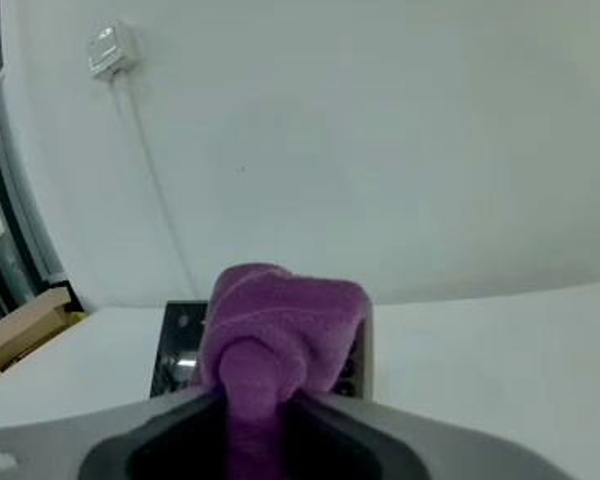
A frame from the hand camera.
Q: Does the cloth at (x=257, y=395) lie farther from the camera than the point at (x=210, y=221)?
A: No.
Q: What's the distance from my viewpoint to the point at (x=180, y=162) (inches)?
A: Its depth is about 15.1 inches.
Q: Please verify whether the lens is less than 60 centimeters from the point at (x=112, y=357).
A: Yes.
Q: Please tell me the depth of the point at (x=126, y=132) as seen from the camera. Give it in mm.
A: Approximately 377 millimeters.
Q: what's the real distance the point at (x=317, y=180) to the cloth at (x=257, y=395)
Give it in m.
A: Around 0.321 meters, point to point.
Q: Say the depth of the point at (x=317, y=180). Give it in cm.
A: Roughly 36.8 centimeters from the viewpoint.
